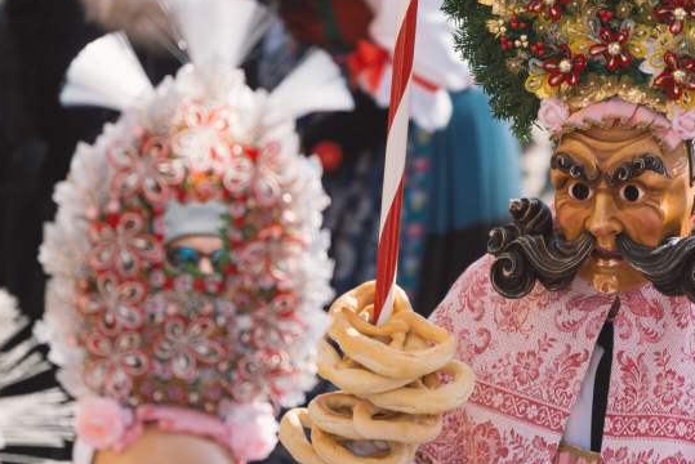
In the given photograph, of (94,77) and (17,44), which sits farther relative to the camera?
(17,44)

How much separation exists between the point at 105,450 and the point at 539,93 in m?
1.75

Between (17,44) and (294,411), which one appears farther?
(17,44)

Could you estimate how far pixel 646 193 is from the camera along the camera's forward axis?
8.70 meters

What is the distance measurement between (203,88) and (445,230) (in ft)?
19.2

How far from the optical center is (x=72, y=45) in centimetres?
1473

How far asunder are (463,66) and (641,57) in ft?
14.2

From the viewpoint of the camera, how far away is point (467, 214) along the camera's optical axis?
42.9ft

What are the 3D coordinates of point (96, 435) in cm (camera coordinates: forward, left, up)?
(727, 35, -28)

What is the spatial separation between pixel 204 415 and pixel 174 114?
0.43 metres

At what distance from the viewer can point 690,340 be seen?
8733 millimetres

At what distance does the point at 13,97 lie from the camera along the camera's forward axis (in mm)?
14315

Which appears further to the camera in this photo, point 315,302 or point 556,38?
point 556,38

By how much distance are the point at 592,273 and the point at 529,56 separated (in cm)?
38

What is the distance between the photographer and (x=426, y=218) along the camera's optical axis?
1305cm

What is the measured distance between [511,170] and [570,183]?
14.8 ft

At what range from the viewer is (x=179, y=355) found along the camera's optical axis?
7203mm

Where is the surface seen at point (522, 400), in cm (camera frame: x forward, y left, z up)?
(882, -29, -28)

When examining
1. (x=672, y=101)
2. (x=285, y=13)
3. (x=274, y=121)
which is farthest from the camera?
(x=285, y=13)

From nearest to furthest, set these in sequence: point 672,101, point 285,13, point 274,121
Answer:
point 274,121 < point 672,101 < point 285,13

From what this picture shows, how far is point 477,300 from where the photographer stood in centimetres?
907

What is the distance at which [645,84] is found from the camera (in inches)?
344

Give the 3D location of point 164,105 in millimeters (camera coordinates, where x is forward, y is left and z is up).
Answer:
(7204, 249, 173)
